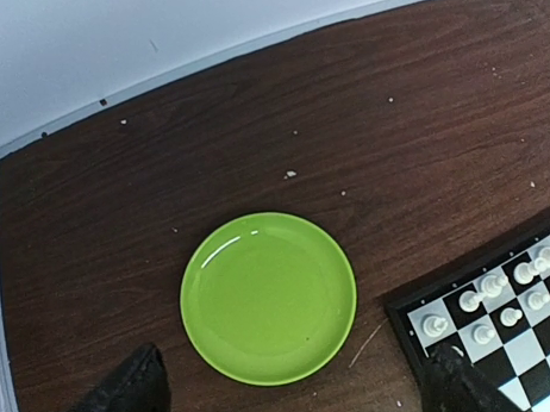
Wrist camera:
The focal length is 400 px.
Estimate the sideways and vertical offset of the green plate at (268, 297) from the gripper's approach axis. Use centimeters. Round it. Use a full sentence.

The alignment correction needed for the green plate at (268, 297) in the gripper's frame is 2 centimeters to the left and 16 centimeters down.

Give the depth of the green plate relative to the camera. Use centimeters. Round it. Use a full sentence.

The scene depth at the green plate is 33 centimeters.

